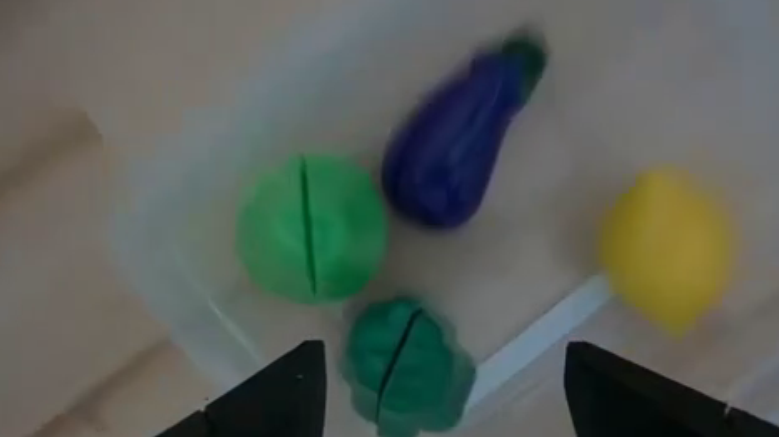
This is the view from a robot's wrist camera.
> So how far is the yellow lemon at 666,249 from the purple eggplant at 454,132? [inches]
3.1 inches
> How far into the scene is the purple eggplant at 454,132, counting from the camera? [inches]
6.6 inches
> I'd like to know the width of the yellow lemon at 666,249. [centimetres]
4.8 centimetres
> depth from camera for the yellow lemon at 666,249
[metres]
0.176 metres
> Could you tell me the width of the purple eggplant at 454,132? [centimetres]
2.9 centimetres
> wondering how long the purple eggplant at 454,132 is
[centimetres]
6.5 centimetres
